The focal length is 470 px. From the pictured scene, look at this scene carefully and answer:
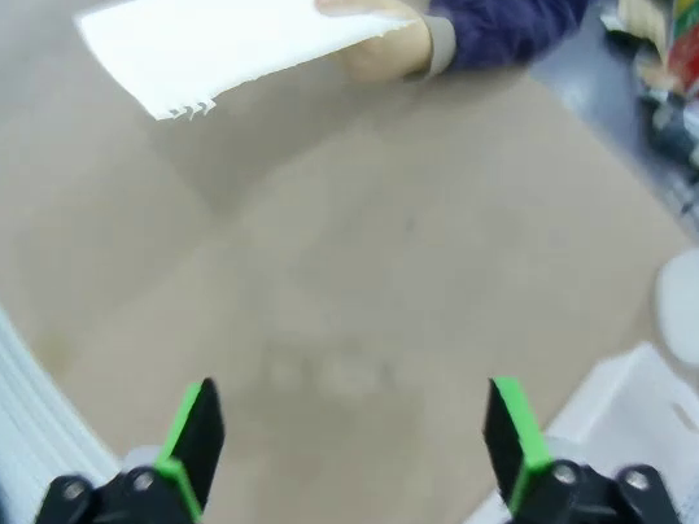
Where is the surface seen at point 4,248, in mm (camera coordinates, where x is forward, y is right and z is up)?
(385, -347, 13)

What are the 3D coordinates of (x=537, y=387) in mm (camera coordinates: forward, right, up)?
(406, 175, -117)

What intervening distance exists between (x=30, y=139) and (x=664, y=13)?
276.3 centimetres

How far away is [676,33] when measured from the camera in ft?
5.867

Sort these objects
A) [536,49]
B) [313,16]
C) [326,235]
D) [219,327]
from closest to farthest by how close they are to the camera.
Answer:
[313,16] → [219,327] → [326,235] → [536,49]

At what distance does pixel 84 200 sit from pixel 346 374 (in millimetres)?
298

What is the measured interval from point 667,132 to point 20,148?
6.460 ft

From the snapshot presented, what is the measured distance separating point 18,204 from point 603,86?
1.969m

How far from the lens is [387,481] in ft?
1.227

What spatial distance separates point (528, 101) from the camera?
0.485m

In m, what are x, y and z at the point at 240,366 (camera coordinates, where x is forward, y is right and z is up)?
(0.386, -0.093, -0.088)

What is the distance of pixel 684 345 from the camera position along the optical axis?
400 mm

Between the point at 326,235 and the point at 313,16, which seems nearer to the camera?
the point at 313,16

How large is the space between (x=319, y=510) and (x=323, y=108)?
376 mm

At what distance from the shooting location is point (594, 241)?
0.450m

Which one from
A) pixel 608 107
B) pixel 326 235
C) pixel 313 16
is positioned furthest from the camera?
pixel 608 107

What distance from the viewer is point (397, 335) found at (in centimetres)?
40.6

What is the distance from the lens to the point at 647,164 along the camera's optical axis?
157.5 cm

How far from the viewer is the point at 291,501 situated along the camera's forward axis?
36.2 cm

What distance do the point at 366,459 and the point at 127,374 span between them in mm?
219

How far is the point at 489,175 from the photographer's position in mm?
454

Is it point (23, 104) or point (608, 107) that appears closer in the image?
point (23, 104)

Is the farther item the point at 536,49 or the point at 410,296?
the point at 536,49
